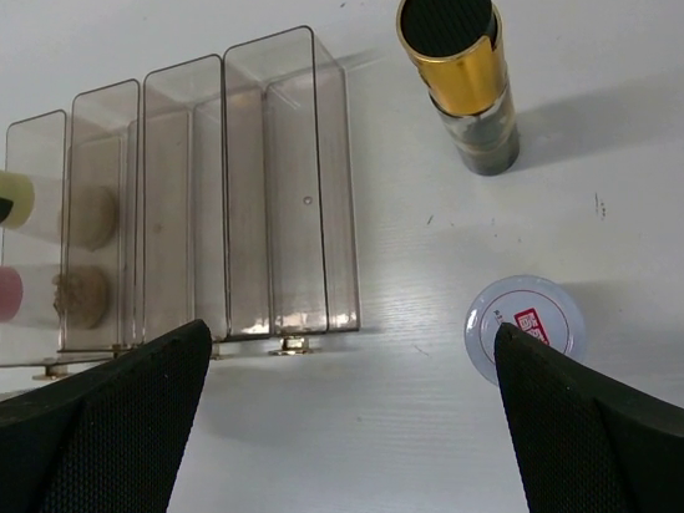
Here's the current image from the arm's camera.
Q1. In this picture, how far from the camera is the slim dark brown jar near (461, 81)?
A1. 21.6 centimetres

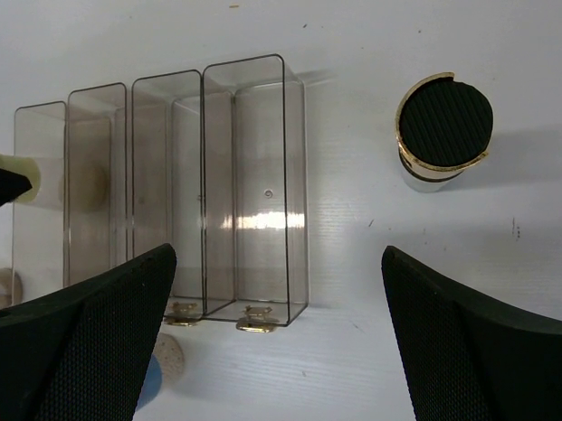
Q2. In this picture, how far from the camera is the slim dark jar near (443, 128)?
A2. 15.0 centimetres

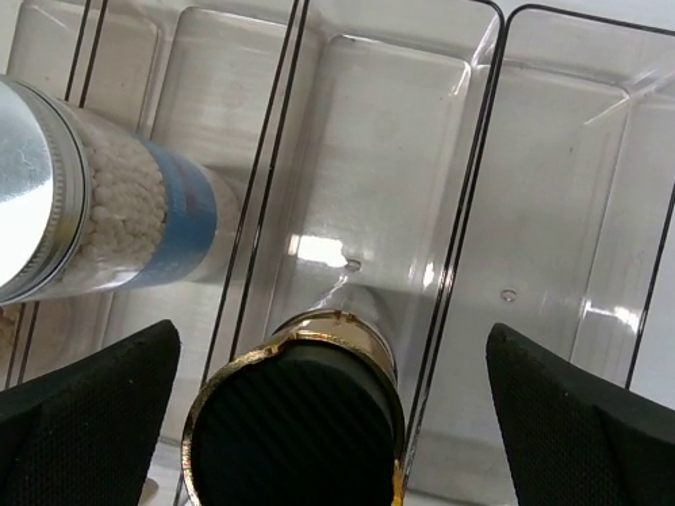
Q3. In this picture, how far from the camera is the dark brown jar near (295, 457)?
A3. 9.8 centimetres

